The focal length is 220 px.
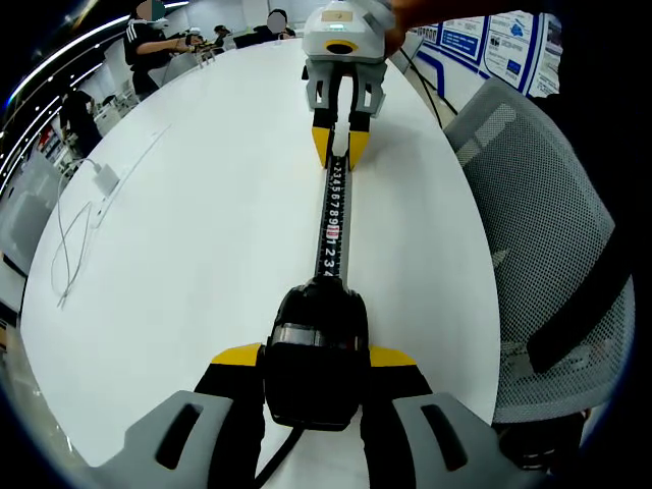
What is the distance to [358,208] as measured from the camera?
0.699 ft

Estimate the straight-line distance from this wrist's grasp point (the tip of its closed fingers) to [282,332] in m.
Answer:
0.047

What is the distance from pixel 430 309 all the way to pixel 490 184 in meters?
0.216

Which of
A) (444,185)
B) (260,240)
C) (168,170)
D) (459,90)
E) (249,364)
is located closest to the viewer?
(249,364)

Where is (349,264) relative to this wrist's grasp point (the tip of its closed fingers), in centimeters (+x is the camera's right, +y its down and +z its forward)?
(2.1, -4.6, 6.9)

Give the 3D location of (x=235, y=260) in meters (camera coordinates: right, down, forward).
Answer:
(-0.079, 0.010, 0.189)

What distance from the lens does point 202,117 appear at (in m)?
0.343

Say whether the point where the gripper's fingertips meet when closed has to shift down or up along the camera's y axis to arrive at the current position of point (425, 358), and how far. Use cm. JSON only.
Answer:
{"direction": "down", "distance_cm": 2.9}

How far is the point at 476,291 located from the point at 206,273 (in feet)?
0.855

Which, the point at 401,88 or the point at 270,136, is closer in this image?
the point at 270,136

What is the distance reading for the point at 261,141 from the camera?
0.276 meters

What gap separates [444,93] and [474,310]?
123.94 inches

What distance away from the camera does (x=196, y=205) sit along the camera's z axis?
0.733ft

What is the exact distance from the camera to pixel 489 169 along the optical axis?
0.747 feet

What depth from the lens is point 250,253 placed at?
0.192 meters

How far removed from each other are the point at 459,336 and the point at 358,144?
21.8 cm

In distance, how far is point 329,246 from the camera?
19.1cm

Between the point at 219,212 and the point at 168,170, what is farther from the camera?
the point at 168,170

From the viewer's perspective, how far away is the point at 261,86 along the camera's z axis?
40.4cm

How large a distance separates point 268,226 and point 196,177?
0.148 meters

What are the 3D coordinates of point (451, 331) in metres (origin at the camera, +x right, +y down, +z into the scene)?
(0.113, 0.071, 0.152)

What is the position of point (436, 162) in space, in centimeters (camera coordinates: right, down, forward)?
(16.0, -12.1, 25.0)

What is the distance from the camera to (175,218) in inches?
8.50

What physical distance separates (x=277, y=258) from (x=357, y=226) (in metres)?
0.080

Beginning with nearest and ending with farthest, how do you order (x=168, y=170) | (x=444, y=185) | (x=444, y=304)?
(x=444, y=304) < (x=444, y=185) < (x=168, y=170)

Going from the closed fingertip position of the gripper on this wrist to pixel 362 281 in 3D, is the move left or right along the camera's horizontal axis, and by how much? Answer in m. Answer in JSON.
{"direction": "right", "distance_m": 0.031}
